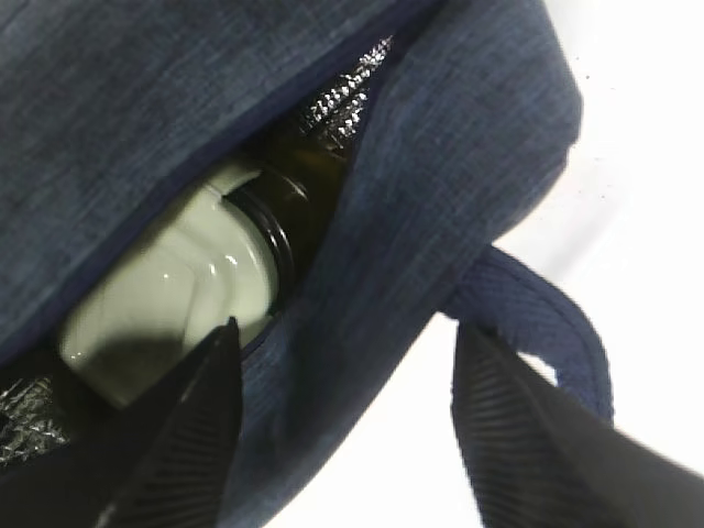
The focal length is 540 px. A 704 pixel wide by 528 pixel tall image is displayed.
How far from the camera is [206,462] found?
0.092 meters

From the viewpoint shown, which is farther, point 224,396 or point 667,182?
point 667,182

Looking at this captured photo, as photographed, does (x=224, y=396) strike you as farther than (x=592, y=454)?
Yes

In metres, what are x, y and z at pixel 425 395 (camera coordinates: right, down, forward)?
(0.041, 0.087, 0.310)

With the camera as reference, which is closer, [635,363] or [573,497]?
[573,497]

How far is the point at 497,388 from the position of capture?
93 mm

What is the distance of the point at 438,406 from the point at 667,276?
148mm

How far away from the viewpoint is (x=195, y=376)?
3.63 inches

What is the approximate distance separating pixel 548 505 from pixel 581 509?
1.0 cm

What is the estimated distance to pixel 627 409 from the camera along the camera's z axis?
1.031 feet

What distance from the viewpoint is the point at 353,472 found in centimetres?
31.5

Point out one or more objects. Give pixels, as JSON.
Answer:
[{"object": "sage-green lunch box", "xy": [166, 298]}, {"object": "cucumber", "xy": [295, 198]}]

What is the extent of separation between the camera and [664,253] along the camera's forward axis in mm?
303

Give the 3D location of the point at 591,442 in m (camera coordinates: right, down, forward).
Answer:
(0.032, 0.027, 0.074)

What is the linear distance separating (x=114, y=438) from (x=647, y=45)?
1.029 ft

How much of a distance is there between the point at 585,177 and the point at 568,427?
0.811 feet

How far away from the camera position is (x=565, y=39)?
0.287m

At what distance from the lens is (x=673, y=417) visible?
1.035 feet
